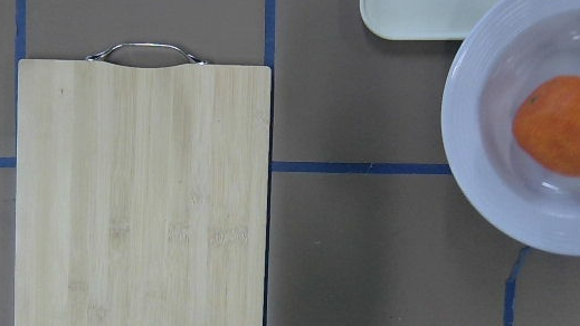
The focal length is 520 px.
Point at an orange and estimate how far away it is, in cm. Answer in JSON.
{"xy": [554, 121], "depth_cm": 39.5}
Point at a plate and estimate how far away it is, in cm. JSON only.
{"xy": [534, 37], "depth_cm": 39.9}
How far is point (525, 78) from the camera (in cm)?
40.9
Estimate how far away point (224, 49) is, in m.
0.498
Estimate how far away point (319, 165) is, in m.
0.500
